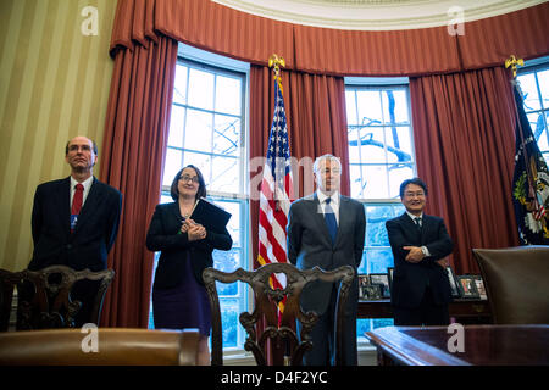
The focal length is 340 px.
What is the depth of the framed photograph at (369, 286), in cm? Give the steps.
Edge pixels: (369, 275), (369, 300)
Physical span ≈ 20.9 cm
Span in the image = 300 − 275 = 25 px
Distance = focal length × physical span / span in the image = 340 × 20.9 / 25 = 284.2 cm
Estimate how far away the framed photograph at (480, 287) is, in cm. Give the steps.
Edge pixels: (477, 276), (483, 300)
Physical span ≈ 20.1 cm
Span in the image = √((483 − 477)² + (300 − 276)²) = 25 px
Distance = focal length × physical span / span in the image = 340 × 20.1 / 25 = 273.4 cm
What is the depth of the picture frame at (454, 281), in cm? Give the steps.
Edge pixels: (449, 266), (457, 297)
Physical span ≈ 25.4 cm
Span in the image = √((457 − 449)² + (297 − 266)²) = 32 px
Distance = focal length × physical span / span in the image = 340 × 25.4 / 32 = 269.9 cm
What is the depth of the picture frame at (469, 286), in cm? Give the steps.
Edge pixels: (468, 275), (468, 298)
Physical span ≈ 18.3 cm
Span in the image = 298 − 275 = 23 px
Distance = focal length × physical span / span in the image = 340 × 18.3 / 23 = 270.5 cm
